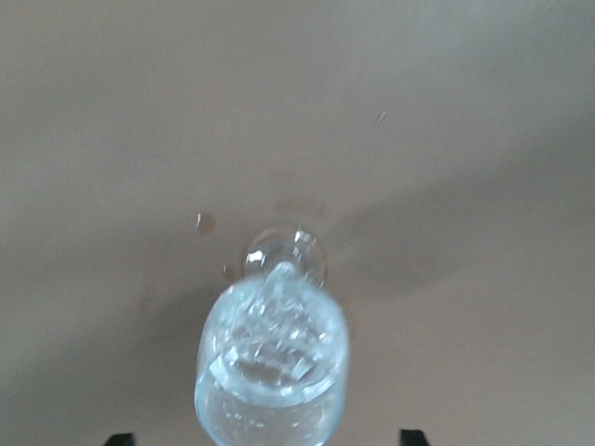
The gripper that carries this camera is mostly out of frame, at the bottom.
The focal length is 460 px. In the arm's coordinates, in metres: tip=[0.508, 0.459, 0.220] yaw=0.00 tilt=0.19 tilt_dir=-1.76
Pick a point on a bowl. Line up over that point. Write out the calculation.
Bowl: pixel (268, 397)
Going straight down, the gripper lands at: (282, 345)
Offset right in the picture ≈ -0.007 m
Offset up in the picture ≈ -0.022 m
Picture right, in the arm's axes = (cos(yaw), sin(yaw)) = (cos(0.00), sin(0.00)) = (1.000, 0.000)
Picture up, in the arm's axes = (-sin(yaw), cos(yaw)) = (0.000, 1.000)
Move = offset right × picture right + offset up × picture up = -0.007 × (1.000, 0.000) + (-0.022) × (0.000, 1.000) = (-0.007, -0.022) m
Goal = tip + move = (0.508, 0.459) + (-0.007, -0.022) = (0.501, 0.437) m
Length of the move = √((-0.007)² + (-0.022)²) = 0.023 m
Lined up to begin with (within 0.02 m)? 0.023 ≥ 0.02, so no
